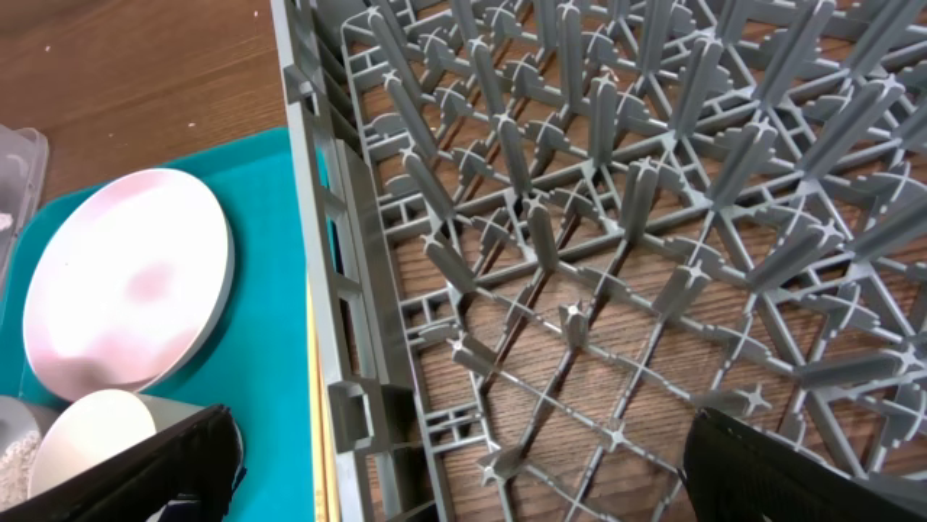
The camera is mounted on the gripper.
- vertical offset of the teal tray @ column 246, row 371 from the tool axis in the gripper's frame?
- Down 13.9 cm
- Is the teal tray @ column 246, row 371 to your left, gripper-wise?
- Yep
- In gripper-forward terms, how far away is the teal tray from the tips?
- Around 19.5 cm
